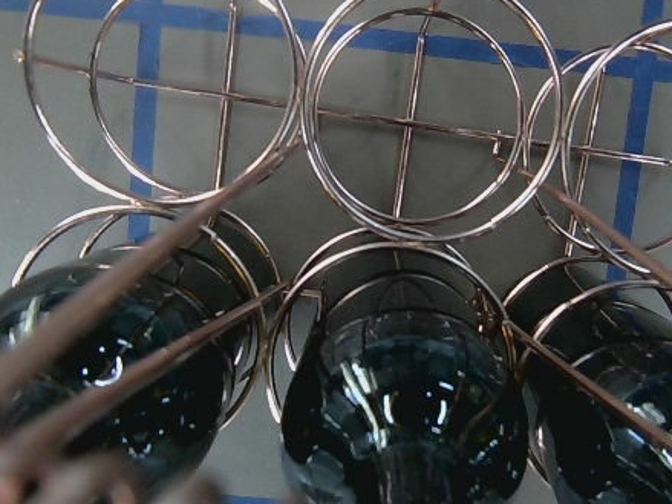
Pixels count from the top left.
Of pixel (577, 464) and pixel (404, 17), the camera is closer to pixel (577, 464).
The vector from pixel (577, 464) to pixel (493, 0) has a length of 22 cm.
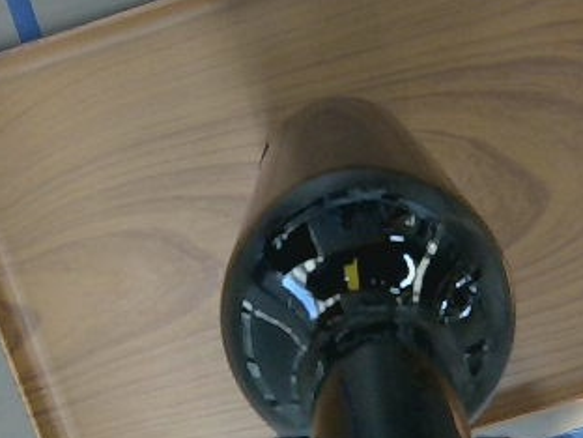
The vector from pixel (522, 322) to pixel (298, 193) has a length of 21 cm.
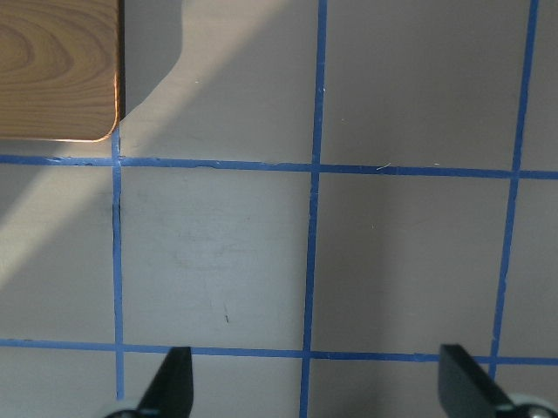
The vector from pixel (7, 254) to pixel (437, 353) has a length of 56 cm.
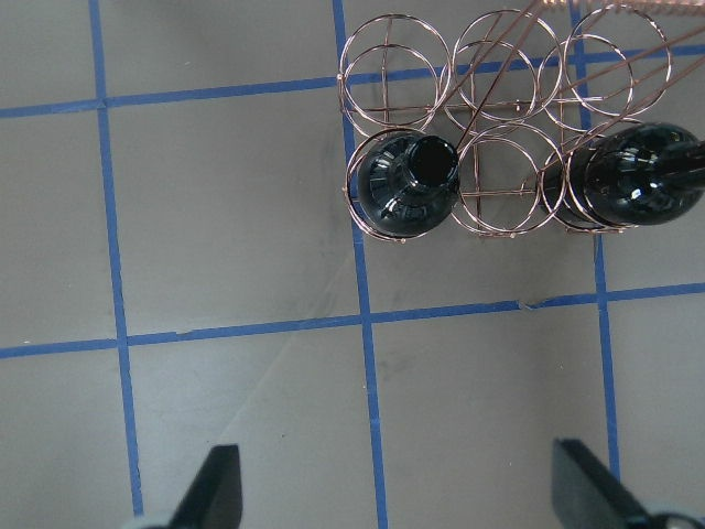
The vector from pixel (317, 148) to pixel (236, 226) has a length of 11 cm.
